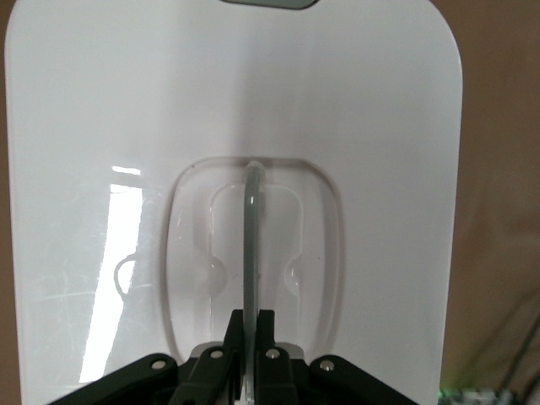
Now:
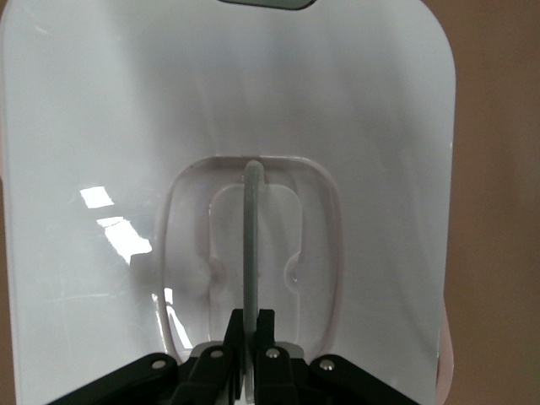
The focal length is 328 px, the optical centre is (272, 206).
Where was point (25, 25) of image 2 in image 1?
out of view
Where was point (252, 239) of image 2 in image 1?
moved
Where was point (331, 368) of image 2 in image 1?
on the gripper
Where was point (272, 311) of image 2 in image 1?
on the gripper
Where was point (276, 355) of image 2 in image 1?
on the gripper
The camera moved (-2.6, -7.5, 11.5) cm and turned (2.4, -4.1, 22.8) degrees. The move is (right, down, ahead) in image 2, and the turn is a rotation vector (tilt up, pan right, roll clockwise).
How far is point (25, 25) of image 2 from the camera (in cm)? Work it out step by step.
Same point in image 1: out of view, so can't triangulate
Depth by eye ≈ 17.0 cm
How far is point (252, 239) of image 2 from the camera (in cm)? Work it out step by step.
Same point in image 1: it moved, so can't triangulate
Depth by eye ≈ 17.4 cm
